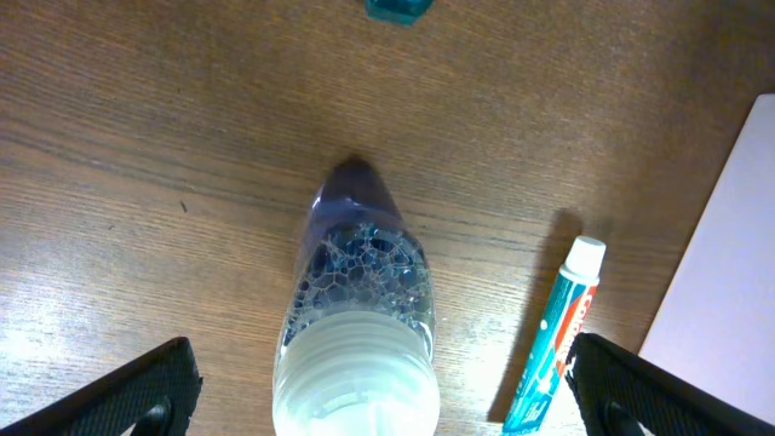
Input: Would you say the toothpaste cap is wider than 3 centimetres?
Output: No.
Input: Please report the distance between the lens and the toothpaste cap. Measure in cm.
Output: 22 centimetres.
